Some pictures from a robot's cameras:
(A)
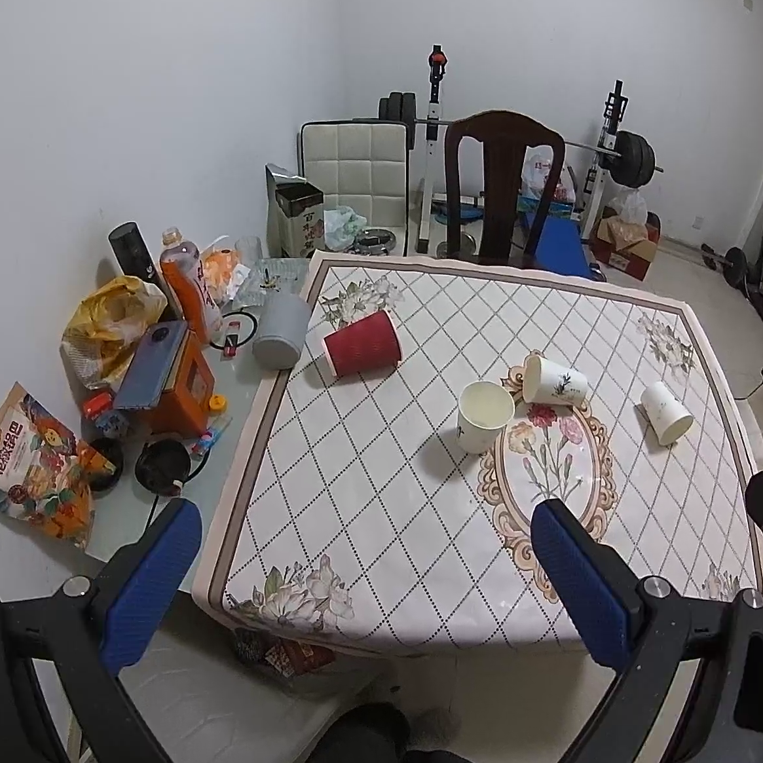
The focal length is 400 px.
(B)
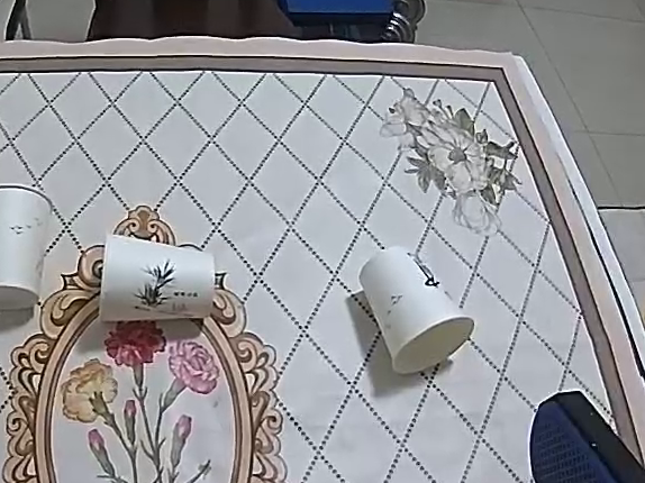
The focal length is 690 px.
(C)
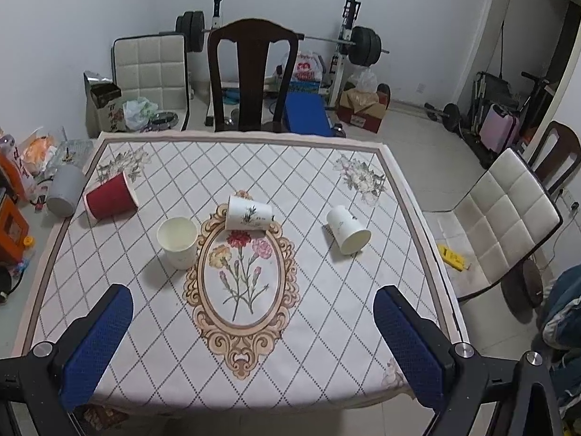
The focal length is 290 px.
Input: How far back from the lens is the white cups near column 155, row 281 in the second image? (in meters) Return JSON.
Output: {"estimate_m": 0.537}
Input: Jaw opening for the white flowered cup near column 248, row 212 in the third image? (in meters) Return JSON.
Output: {"estimate_m": 0.065}
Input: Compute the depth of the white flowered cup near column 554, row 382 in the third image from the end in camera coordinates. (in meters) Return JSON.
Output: {"estimate_m": 0.553}
